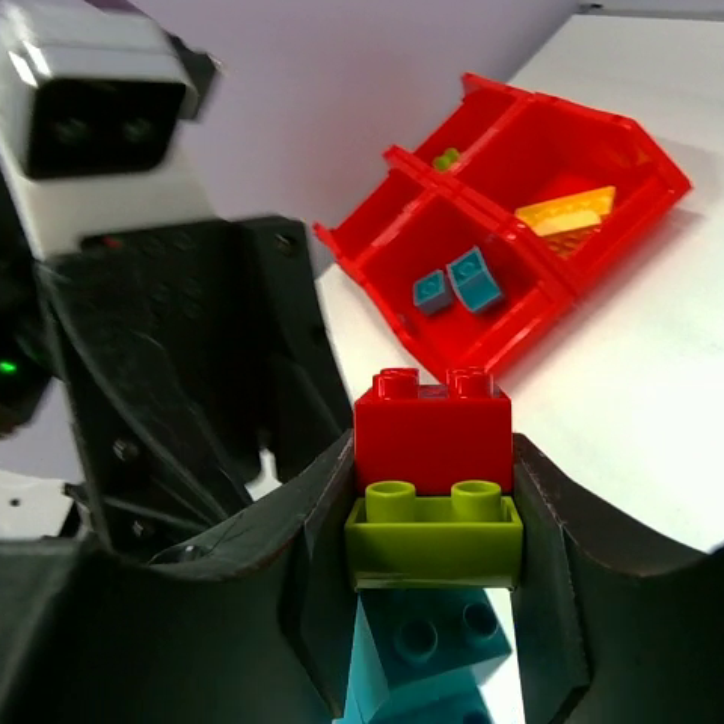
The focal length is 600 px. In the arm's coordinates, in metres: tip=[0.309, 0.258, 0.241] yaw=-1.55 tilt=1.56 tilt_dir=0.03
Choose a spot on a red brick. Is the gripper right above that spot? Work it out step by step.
Red brick: pixel (435, 438)
Going straight down, the gripper lands at: (691, 654)
Offset right in the image ≈ 0.016 m (measured parallel to the ground, though from here the point appears left of the landing spot)
Offset up in the image ≈ -0.016 m (measured parallel to the ground, though from here the point appears above the landing spot)
Image right, in the arm's axes = (cos(yaw), sin(yaw)) = (cos(-1.55), sin(-1.55)) = (0.021, -1.000)
Image up, in the arm's axes = (-sin(yaw), cos(yaw)) = (1.000, 0.021)
Move = offset right · image right + offset up · image up = 0.016 · (0.021, -1.000) + (-0.016) · (1.000, 0.021) = (-0.016, -0.016) m
Goal = tip + move = (0.309, 0.258) + (-0.016, -0.016) = (0.293, 0.242) m
Distance to move = √((-0.016)² + (-0.016)²) = 0.023 m
Lined up (within 0.02 m)? 0.023 ≥ 0.02, so no
